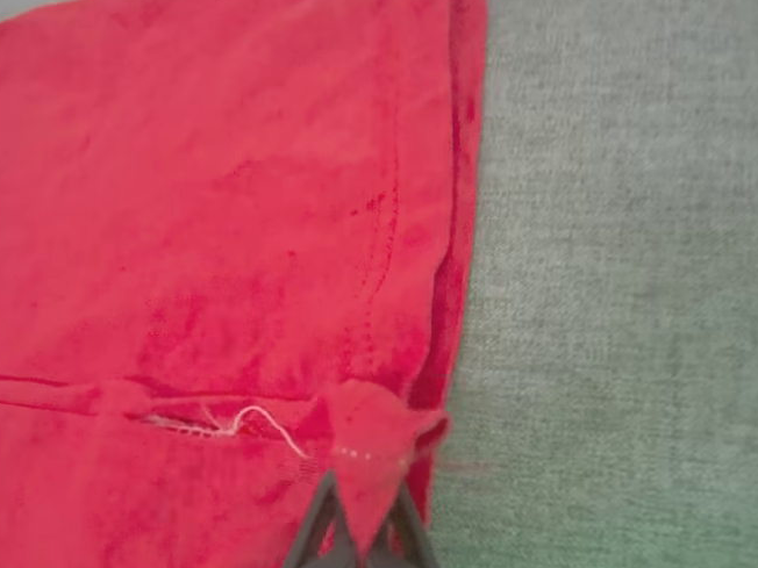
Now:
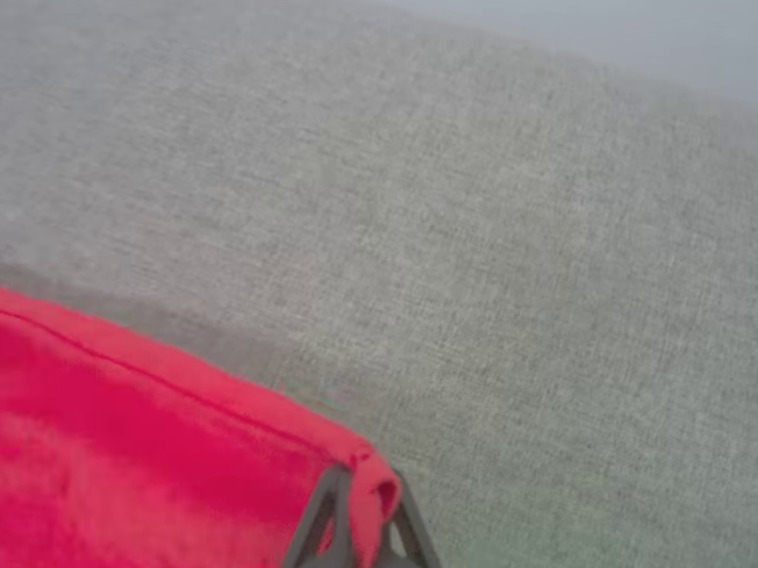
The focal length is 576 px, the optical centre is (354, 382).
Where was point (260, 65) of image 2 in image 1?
out of view
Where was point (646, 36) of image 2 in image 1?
out of view
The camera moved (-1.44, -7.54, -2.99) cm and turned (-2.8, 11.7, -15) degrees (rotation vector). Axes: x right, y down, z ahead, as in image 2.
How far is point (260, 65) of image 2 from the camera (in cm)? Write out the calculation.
Same point in image 1: out of view, so can't triangulate
Depth by eye ≈ 21.8 cm
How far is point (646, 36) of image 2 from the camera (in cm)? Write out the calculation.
Same point in image 1: out of view, so can't triangulate
Depth by eye ≈ 35.3 cm
